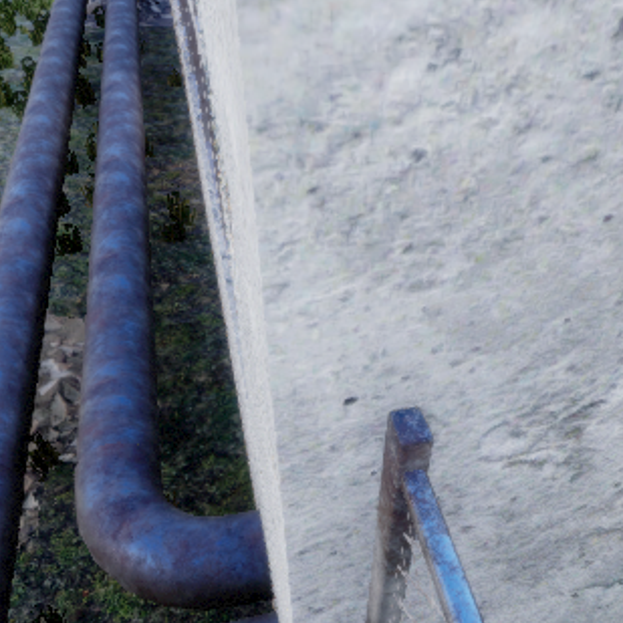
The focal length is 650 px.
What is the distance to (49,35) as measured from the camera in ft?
37.7

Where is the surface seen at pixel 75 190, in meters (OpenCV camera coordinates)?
(-3.41, -1.73, 10.10)

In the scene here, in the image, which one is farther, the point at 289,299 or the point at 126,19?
the point at 126,19

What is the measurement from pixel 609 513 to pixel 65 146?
850 centimetres

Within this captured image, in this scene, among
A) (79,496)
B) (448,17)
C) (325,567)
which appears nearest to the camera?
(448,17)

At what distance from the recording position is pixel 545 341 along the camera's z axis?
130 cm

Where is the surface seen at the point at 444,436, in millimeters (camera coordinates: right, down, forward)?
(308, 289, 1431)

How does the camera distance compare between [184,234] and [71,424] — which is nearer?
[71,424]

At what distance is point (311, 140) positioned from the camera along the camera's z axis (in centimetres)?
93

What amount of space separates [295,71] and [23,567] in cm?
557

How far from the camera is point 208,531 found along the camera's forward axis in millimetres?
4085

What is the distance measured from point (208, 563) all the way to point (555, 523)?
269 cm

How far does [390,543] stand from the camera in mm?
1312

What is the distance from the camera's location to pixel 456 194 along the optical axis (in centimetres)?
103

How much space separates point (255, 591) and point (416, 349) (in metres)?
3.28

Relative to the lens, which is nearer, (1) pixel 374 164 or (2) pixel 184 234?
(1) pixel 374 164

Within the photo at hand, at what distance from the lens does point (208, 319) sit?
25.4 ft

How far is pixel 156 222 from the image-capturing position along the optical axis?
30.8 ft

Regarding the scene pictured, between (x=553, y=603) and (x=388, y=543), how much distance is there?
4.21 feet

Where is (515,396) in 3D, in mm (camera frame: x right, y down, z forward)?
(459, 192, 1391)

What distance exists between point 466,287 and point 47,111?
9109 millimetres

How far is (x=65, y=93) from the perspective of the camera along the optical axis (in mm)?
9860

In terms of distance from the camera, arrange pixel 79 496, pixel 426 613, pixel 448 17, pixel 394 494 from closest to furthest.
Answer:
pixel 448 17
pixel 394 494
pixel 426 613
pixel 79 496
